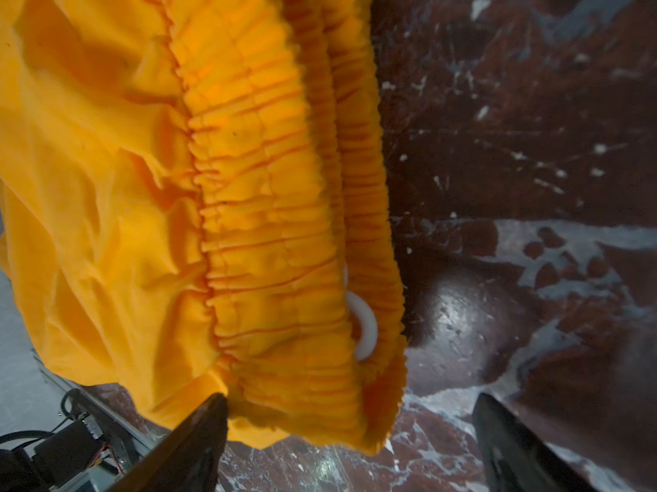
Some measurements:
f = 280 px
Input: you're the gripper. is the gathered elastic waistband at pixel (270, 213) less than 0.083 metres from your fingertips? Write 1 for yes and 0 for no.
Output: 1
